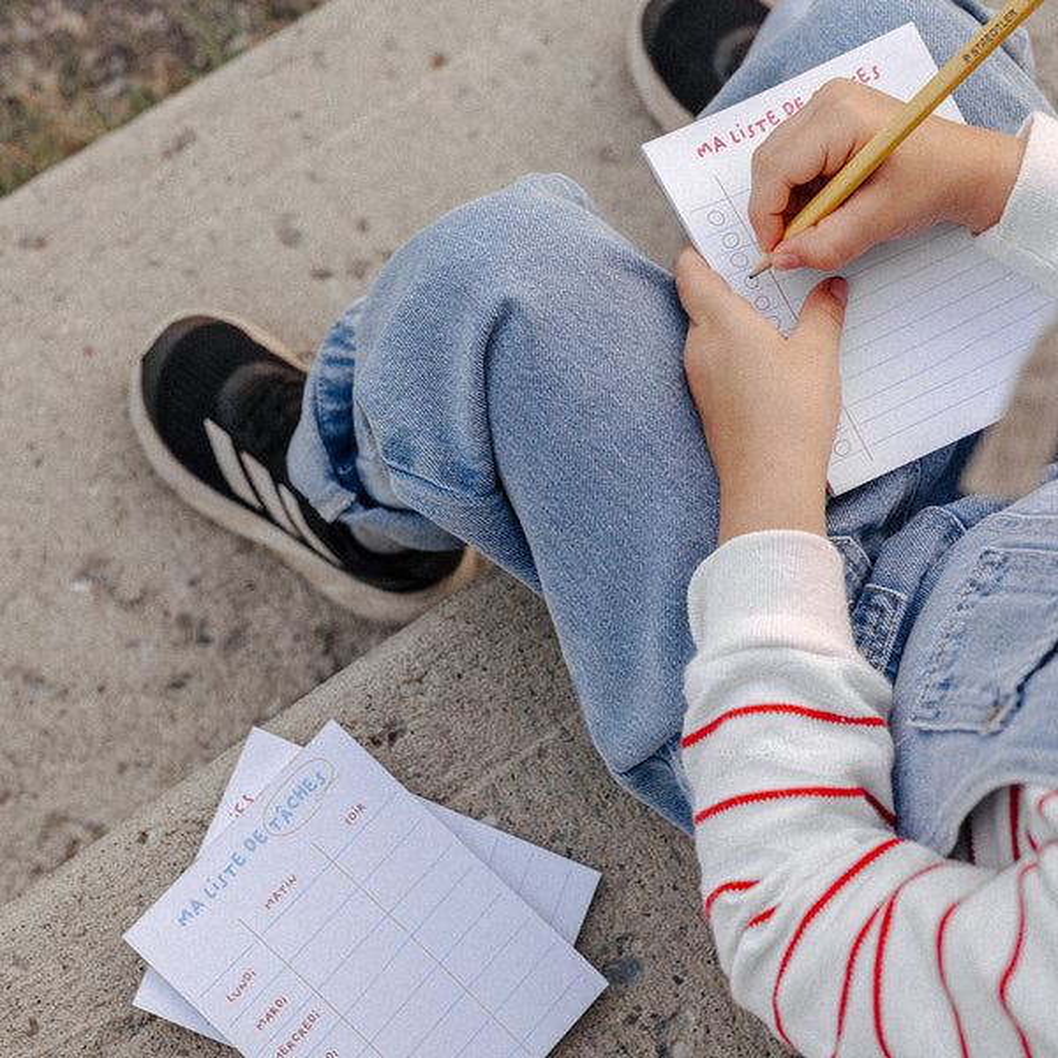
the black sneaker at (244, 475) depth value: 81 centimeters.
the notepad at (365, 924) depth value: 68 centimeters.
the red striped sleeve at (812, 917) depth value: 51 centimeters.
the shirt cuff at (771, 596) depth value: 55 centimeters.
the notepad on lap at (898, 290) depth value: 63 centimeters.
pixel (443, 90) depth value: 92 centimeters.
